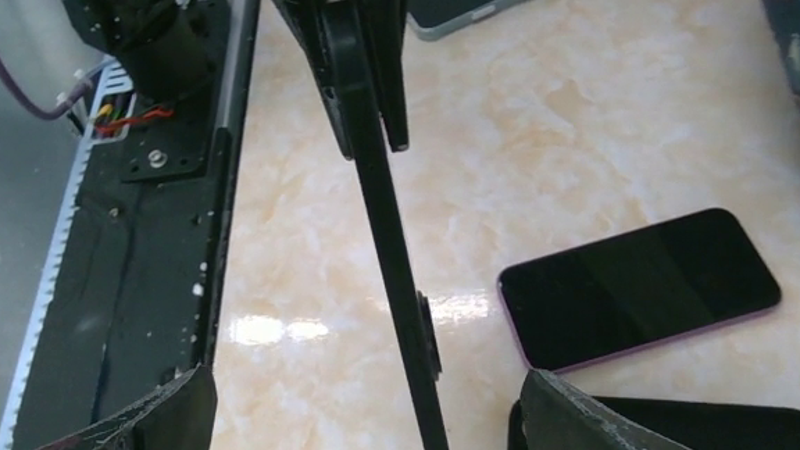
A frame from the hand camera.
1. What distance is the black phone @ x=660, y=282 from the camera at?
0.342 metres
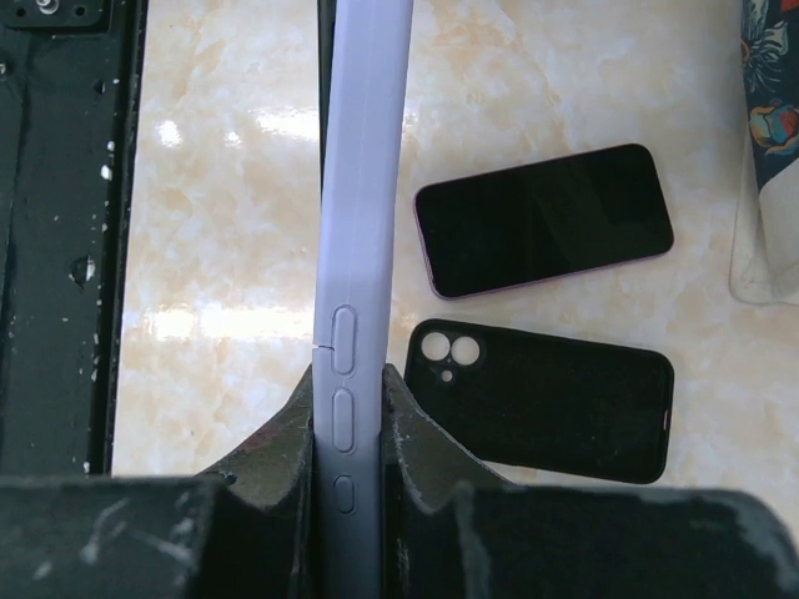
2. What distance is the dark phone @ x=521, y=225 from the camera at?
0.323 metres
